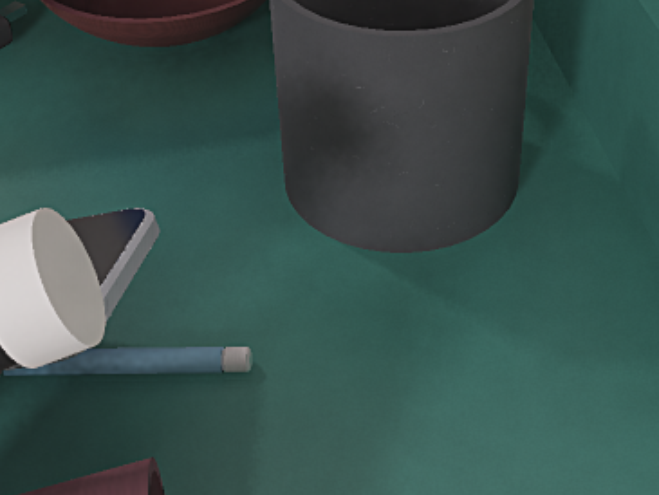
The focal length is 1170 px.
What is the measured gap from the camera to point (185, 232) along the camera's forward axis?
41.4 centimetres

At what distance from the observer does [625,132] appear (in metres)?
0.412

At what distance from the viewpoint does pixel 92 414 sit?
0.355 metres

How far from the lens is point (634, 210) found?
0.413 metres

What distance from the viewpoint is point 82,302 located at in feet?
0.804
